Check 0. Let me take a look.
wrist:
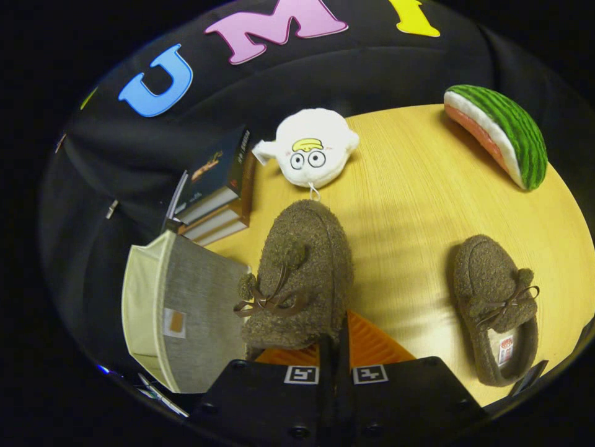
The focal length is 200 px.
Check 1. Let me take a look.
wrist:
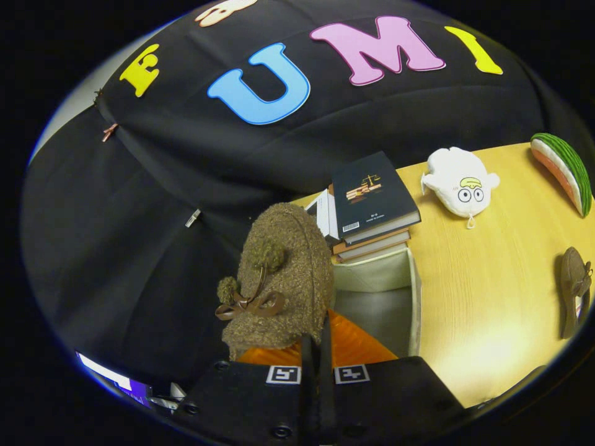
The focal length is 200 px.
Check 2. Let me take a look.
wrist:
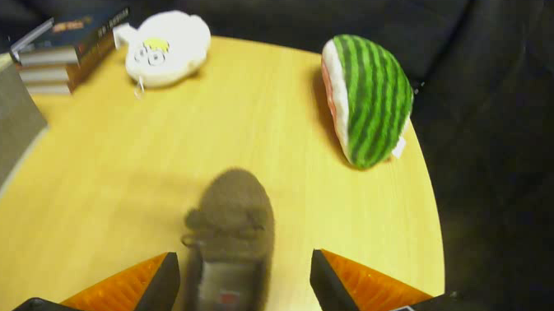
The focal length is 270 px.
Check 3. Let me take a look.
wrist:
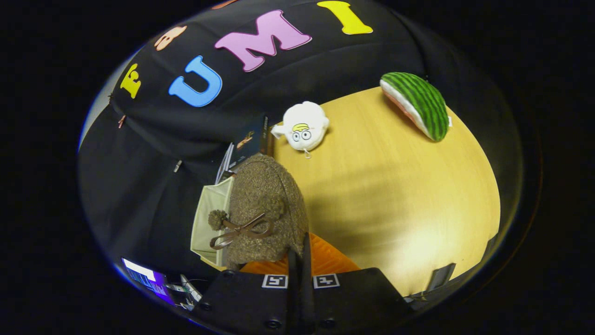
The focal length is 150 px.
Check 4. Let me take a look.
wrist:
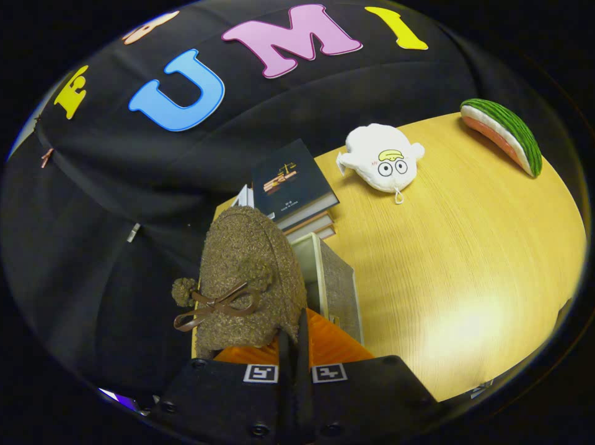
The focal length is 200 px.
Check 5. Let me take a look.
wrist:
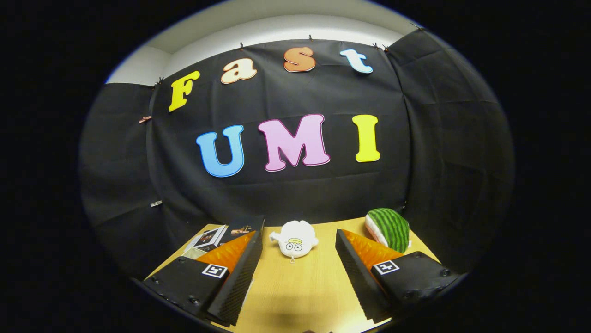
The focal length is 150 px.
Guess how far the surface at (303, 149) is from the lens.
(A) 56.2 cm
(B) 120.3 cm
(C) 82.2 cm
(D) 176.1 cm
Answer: (C) 82.2 cm
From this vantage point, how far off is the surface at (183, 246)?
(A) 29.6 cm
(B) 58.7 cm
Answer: (B) 58.7 cm
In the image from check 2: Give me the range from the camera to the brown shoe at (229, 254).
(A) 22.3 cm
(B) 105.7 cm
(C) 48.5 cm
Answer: (A) 22.3 cm
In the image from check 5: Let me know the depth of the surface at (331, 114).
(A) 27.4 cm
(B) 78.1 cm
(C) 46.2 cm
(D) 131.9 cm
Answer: (B) 78.1 cm
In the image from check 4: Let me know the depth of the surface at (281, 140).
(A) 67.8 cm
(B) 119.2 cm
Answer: (A) 67.8 cm
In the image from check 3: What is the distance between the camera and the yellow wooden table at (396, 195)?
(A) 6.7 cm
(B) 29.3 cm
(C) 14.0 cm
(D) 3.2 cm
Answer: (B) 29.3 cm
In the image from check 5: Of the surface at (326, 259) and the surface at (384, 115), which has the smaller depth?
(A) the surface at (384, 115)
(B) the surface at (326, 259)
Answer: (B) the surface at (326, 259)
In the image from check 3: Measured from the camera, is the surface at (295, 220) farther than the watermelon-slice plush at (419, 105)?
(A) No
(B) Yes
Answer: (A) No
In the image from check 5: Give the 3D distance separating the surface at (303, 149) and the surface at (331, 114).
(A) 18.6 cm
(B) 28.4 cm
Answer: (B) 28.4 cm
